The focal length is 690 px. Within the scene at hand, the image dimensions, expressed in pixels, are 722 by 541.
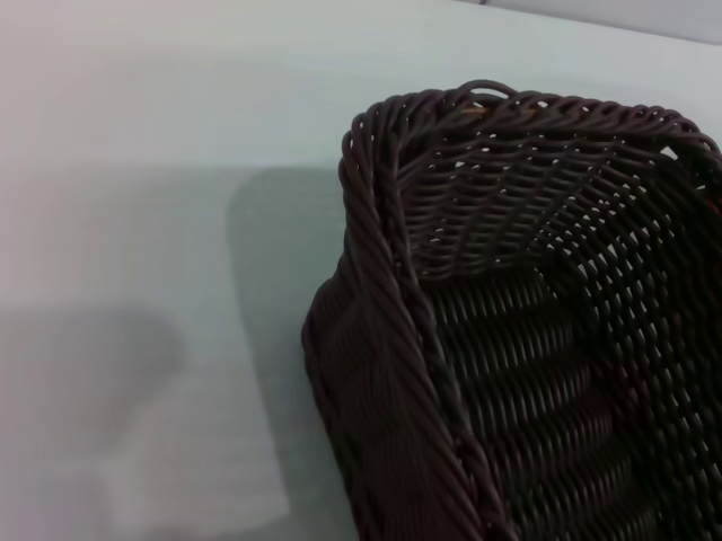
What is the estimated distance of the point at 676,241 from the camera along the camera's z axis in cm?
30.8

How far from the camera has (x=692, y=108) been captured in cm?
48.8

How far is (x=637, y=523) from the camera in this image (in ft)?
1.007

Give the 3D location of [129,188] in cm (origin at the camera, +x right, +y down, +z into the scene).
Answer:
(-9.4, -3.6, 29.0)

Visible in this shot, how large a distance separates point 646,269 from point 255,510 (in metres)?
0.203

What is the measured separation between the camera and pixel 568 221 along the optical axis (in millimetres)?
323

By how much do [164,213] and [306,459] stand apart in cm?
11.8

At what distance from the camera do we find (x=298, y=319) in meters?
0.291

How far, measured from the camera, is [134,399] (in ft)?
0.822

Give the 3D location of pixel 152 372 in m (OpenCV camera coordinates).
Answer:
(-0.075, 0.037, 0.257)

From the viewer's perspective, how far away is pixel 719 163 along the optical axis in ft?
0.958

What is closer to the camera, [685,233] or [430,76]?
[685,233]

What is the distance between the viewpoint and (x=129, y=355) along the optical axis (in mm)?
257

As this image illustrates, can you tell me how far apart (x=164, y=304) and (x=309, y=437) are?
0.254 feet

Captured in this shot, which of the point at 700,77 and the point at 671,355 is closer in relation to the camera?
the point at 671,355

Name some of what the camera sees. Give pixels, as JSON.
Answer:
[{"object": "brown basket", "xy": [496, 339]}]

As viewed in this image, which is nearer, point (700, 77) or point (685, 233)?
point (685, 233)

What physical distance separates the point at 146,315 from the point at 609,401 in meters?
0.214
